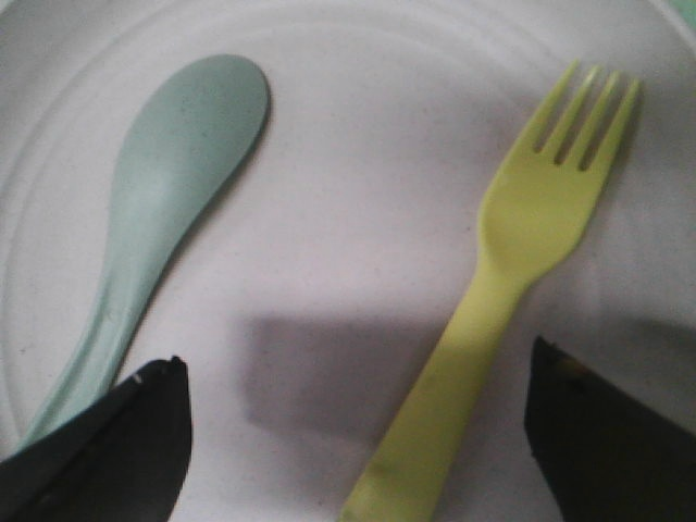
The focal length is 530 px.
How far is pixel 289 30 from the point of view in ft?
0.529

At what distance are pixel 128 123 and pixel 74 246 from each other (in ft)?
0.136

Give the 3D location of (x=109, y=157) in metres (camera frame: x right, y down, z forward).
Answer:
(-0.073, -0.028, 0.167)

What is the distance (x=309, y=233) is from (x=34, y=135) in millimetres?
96

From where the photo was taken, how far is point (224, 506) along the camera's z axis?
148 millimetres

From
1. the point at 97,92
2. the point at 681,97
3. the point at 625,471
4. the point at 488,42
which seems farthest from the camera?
the point at 97,92

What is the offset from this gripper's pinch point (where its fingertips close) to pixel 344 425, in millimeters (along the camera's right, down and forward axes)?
(-3, 16, 28)

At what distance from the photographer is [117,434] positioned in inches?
3.38

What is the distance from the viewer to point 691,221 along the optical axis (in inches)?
5.06

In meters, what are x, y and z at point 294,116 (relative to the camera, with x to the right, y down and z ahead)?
(-0.015, -0.039, 0.158)

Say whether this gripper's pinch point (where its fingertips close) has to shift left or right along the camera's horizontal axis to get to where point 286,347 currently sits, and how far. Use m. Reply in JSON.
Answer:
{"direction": "left", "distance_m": 0.019}

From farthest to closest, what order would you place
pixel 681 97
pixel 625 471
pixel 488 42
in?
pixel 488 42, pixel 681 97, pixel 625 471

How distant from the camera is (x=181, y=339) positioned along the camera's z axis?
0.156 meters

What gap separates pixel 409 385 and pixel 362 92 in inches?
3.28

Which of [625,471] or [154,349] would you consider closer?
[625,471]

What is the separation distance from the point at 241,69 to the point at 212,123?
0.019 meters

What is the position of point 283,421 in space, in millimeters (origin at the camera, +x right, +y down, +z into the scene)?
(-17, 48, 148)

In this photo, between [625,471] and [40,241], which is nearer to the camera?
[625,471]

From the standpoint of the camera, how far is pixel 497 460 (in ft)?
0.445

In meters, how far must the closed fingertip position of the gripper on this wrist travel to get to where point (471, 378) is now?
0.031

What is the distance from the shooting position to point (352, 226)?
0.496 ft

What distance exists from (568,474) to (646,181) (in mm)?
76

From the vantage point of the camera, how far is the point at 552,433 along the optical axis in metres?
0.103

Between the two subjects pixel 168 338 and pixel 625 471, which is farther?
pixel 168 338

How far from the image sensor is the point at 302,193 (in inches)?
6.10

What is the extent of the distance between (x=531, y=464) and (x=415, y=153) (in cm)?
8.6

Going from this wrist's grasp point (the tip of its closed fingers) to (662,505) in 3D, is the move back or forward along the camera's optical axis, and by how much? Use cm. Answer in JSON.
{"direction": "back", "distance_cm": 4.8}
